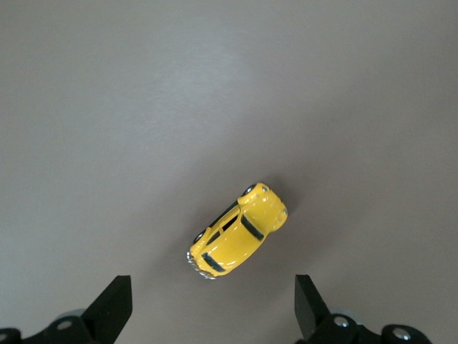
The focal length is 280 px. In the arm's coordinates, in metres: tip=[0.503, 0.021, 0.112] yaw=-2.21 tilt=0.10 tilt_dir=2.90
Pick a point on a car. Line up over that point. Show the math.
Car: at (258, 213)
Spot straight below the gripper: (216, 214)
Gap right in the picture ≈ 0.040 m
Gap up in the picture ≈ 0.008 m
Picture right, in the arm's axes = (cos(yaw), sin(yaw)) = (cos(-2.21), sin(-2.21)) = (-0.597, -0.803)
Picture up, in the arm's axes = (-sin(yaw), cos(yaw)) = (0.803, -0.597)
Move = gap right × picture right + gap up × picture up = 0.040 × (-0.597, -0.803) + 0.008 × (0.803, -0.597) = (-0.017, -0.037) m
Target = tip + move = (0.503, 0.021) + (-0.017, -0.037) = (0.486, -0.016) m
Length of the move = √((-0.017)² + (-0.037)²) = 0.041 m
Lined up before moving (within 0.02 m)? 0.041 ≥ 0.02, so no
